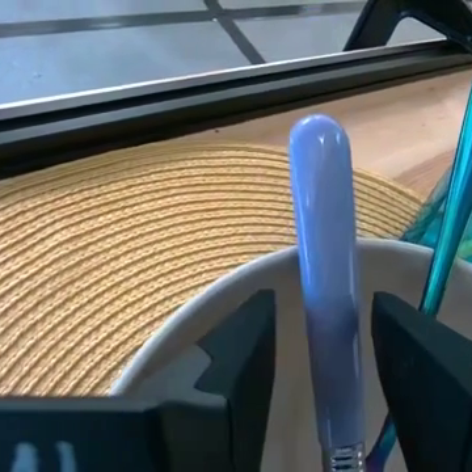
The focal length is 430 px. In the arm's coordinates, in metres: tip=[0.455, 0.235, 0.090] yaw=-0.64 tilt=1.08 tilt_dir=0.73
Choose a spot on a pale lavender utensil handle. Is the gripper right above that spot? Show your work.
Pale lavender utensil handle: at (321, 249)
Spot straight below the gripper: (332, 314)
Gap right in the picture: about -0.011 m
Gap up in the picture: about 0.003 m
Picture right, in the arm's axes = (cos(yaw), sin(yaw)) = (cos(-0.64), sin(-0.64)) = (0.802, -0.597)
Picture up, in the arm's axes = (-sin(yaw), cos(yaw)) = (0.597, 0.802)
Move = gap right * picture right + gap up * picture up = -0.011 * (0.802, -0.597) + 0.003 * (0.597, 0.802) = (-0.007, 0.009) m
Goal = tip + move = (0.455, 0.235) + (-0.007, 0.009) = (0.448, 0.244) m
Length of the move = sqrt((-0.007)^2 + 0.009^2) = 0.011 m
Lined up (within 0.02 m)? 0.011 < 0.02, so yes
